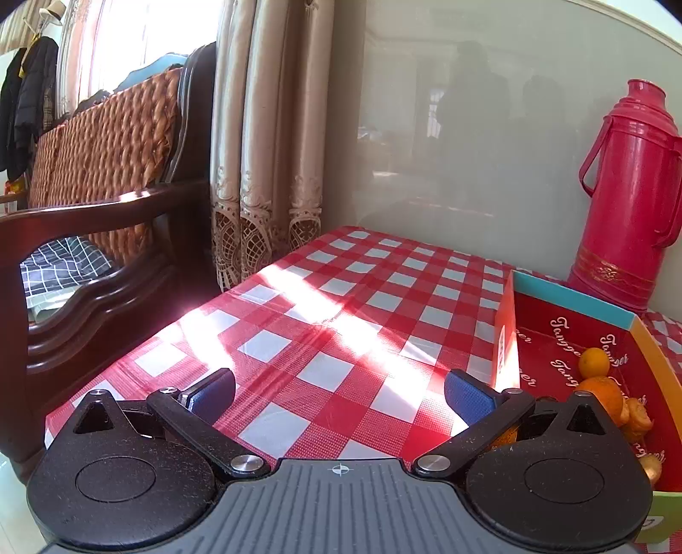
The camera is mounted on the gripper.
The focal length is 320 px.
Comparing how far pixel [234, 342] and pixel [184, 248] are from the camera, the nearer is pixel [234, 342].
A straight line from pixel [343, 394] to the woven cushion at [107, 162] would be 86.5 cm long.
Of the two, pixel [290, 297] and the woven cushion at [107, 162], the one nearest the camera is pixel [290, 297].
From the lens, the box at [567, 333] is about 27.7 cm away.
